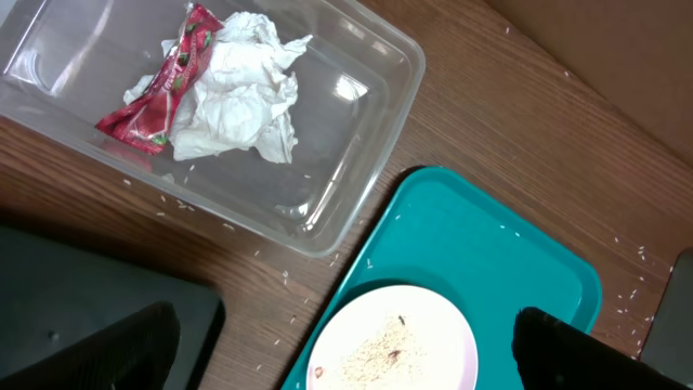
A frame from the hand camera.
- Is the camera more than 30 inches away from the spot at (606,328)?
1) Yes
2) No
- 2
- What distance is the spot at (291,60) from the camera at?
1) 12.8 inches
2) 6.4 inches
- 1
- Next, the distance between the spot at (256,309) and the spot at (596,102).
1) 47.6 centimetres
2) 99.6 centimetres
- 1
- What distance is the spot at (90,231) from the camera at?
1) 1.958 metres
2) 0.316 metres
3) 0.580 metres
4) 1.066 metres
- 2
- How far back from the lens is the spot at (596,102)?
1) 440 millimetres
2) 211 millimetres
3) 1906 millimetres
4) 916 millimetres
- 1
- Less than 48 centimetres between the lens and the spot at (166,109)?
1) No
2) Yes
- 2
